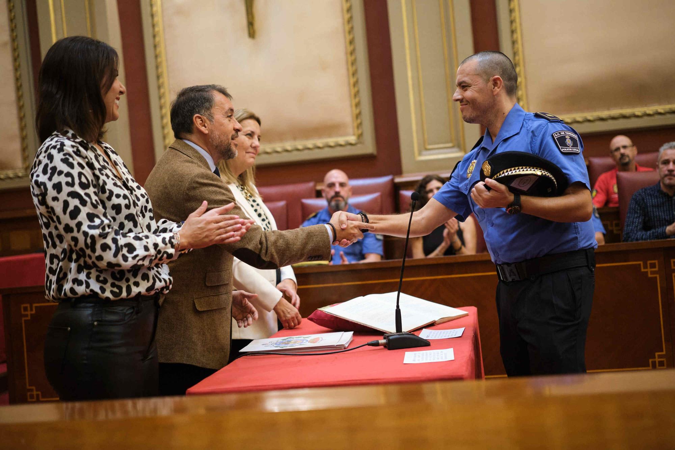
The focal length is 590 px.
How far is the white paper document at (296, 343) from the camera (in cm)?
166.8
